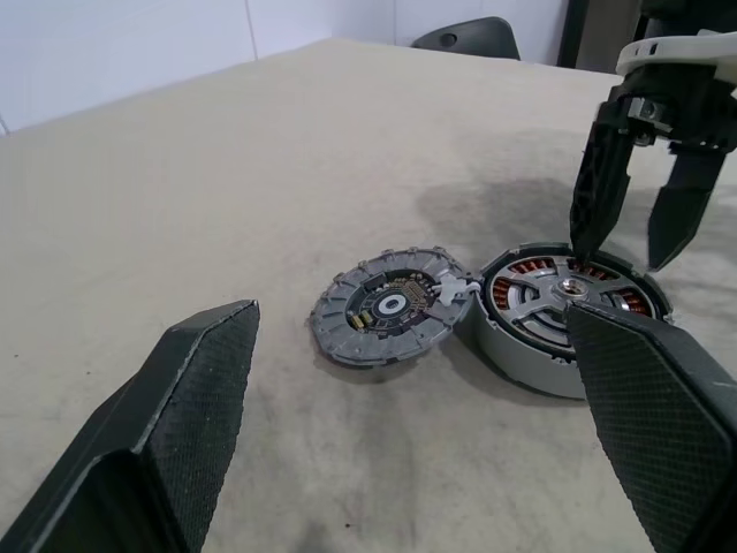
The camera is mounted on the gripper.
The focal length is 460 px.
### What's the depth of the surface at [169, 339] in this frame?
3 inches

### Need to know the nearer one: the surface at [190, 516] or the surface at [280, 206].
The surface at [190, 516]

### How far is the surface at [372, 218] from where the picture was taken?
13 inches

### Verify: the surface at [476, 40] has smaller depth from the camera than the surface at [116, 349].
No

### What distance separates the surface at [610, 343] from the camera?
3 inches

